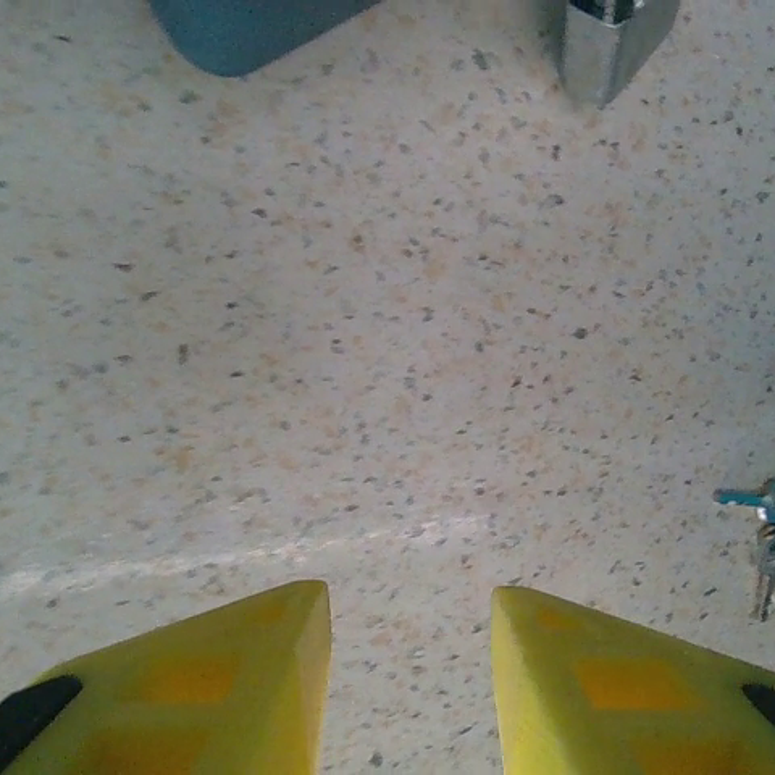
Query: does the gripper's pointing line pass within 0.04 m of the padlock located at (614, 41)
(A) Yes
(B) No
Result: B
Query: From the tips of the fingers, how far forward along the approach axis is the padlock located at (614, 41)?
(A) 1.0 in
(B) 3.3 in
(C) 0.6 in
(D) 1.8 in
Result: B
